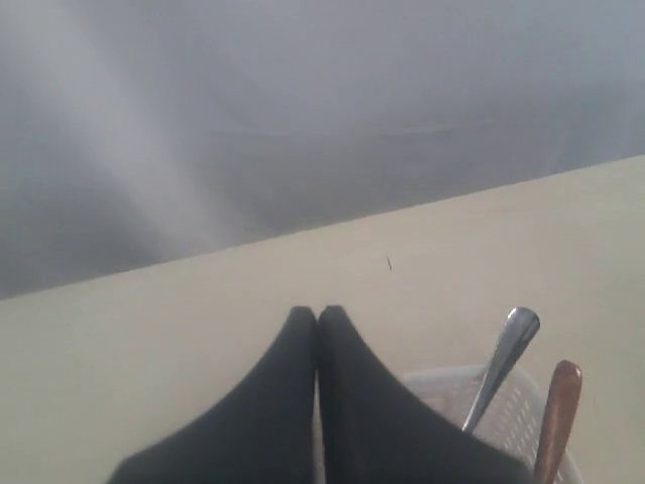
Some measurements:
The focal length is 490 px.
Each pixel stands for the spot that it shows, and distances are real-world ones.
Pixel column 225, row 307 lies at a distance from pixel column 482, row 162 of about 0.585 meters.
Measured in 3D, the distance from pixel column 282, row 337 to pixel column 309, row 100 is 0.637 meters.
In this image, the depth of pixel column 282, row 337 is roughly 0.096 meters.
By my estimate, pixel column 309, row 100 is 0.704 meters from the camera.
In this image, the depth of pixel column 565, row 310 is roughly 0.461 meters.
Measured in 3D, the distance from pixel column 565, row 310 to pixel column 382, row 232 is 0.192 meters.
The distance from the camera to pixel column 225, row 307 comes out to 0.468 meters.
